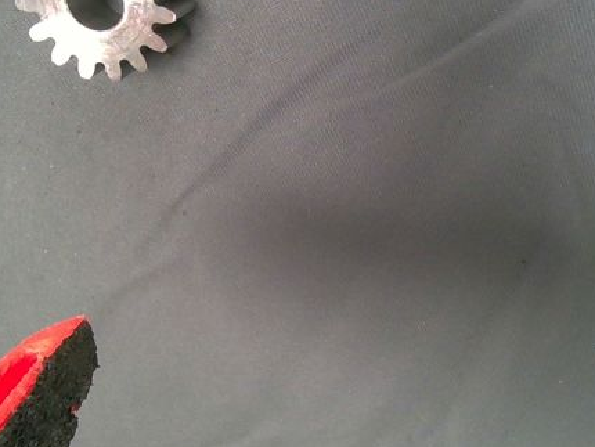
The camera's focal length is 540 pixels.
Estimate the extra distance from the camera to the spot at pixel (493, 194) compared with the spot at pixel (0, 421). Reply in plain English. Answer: Roughly 11.0 cm.
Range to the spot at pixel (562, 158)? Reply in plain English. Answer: That's 17.3 cm.
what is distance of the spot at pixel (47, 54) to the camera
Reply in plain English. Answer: Roughly 16.4 cm.
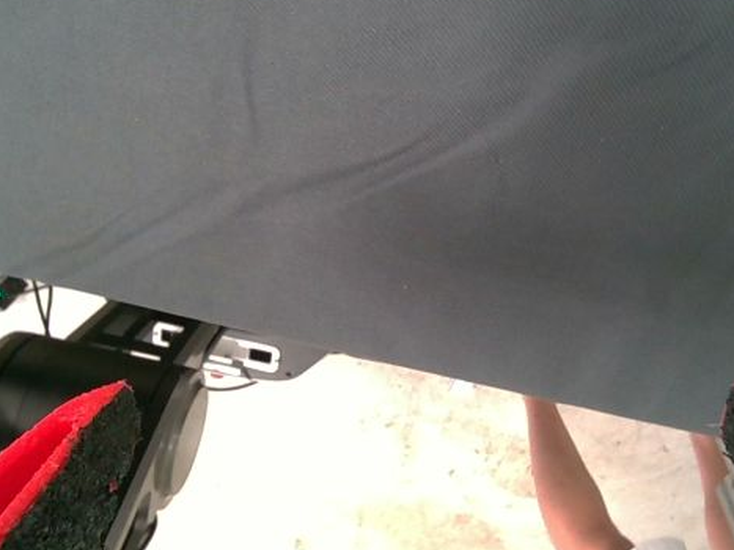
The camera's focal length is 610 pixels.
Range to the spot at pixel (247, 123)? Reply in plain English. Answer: That's 18.1 cm.
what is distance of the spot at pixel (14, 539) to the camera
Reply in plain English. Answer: Roughly 6.6 cm.
